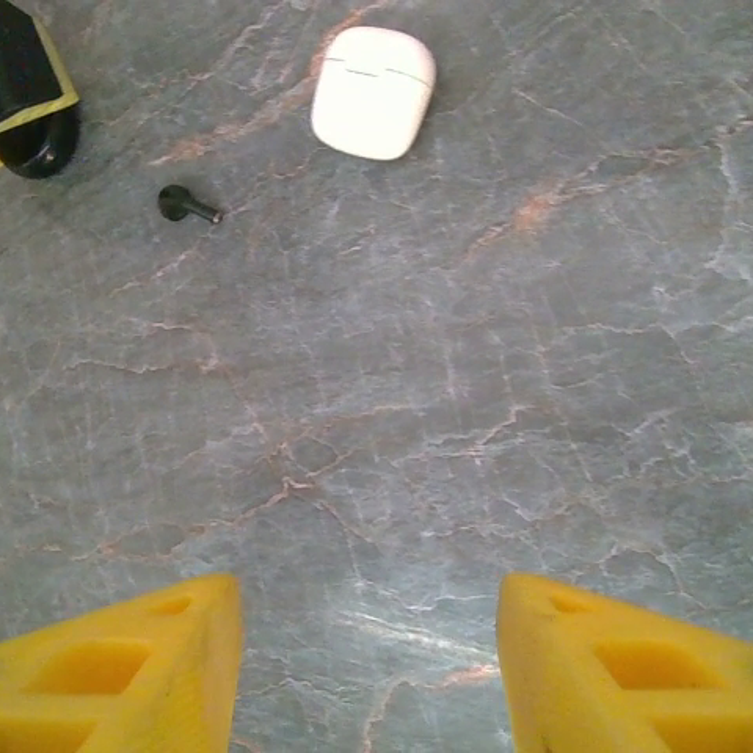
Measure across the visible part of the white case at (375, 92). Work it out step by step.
True size ≈ 4.4 cm
Edges: (317, 78), (428, 106)
Size in pixels = √((428 − 317)² + (106 − 78)²) = 114 px
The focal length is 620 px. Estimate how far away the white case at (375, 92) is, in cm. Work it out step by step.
Depth = focal length × true size ÷ size in pixels = 620 × 4.4 ÷ 114 = 23.9 cm
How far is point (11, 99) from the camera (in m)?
0.254
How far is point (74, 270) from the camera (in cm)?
32.4
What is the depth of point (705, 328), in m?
0.199
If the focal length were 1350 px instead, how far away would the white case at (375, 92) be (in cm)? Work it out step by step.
Depth = focal length × true size ÷ size in pixels = 1350 × 4.4 ÷ 114 = 52.1 cm
